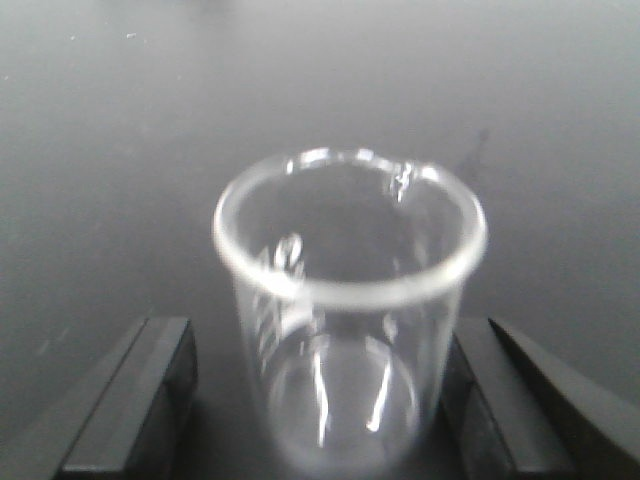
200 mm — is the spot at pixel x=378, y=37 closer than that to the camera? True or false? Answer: False.
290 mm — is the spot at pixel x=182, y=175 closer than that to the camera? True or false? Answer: True.
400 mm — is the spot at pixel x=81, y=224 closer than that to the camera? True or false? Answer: True.
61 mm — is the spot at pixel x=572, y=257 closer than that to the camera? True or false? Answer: False.
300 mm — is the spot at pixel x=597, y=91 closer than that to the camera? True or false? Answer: True.
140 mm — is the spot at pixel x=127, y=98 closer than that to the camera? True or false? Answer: False.
